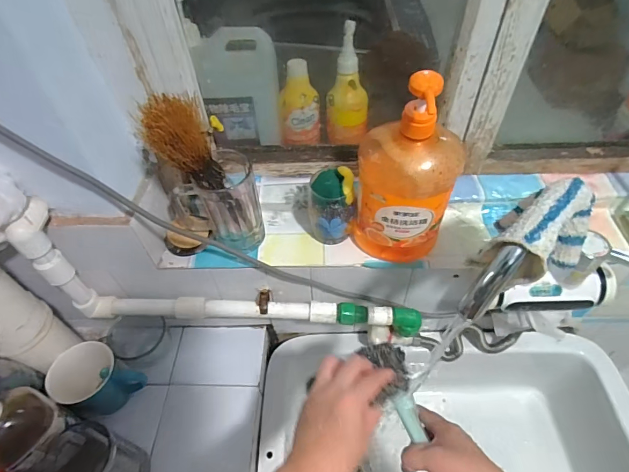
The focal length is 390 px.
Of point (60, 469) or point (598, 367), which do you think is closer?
point (60, 469)

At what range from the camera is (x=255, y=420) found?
622 millimetres

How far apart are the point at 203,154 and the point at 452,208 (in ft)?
1.266

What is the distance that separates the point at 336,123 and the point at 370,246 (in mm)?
209

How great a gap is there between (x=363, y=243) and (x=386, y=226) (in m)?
0.079

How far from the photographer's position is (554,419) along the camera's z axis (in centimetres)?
77.5

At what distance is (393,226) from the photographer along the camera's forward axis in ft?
1.640

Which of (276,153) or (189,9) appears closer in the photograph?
(276,153)

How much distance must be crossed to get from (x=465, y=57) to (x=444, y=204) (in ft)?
0.614

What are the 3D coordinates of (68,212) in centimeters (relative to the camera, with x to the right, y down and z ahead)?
(-31.3, -3.0, 49.7)

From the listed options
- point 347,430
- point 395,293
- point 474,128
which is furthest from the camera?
point 395,293

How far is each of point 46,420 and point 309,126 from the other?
20.77 inches

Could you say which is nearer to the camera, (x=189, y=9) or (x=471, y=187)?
(x=471, y=187)

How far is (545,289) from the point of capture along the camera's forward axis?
1.677ft

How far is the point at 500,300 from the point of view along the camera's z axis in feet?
1.692

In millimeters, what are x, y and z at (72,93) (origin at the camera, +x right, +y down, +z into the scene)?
(-254, -150, 409)

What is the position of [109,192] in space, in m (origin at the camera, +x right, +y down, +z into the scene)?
(-0.234, -0.050, 0.446)

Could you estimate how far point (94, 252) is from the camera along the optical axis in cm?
57.3

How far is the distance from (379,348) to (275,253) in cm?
21.6

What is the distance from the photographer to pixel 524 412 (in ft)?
2.681

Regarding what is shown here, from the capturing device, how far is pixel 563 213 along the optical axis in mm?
318

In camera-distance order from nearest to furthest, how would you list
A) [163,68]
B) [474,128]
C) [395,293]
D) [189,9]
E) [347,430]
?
[347,430]
[163,68]
[474,128]
[395,293]
[189,9]

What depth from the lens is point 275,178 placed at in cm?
64.1
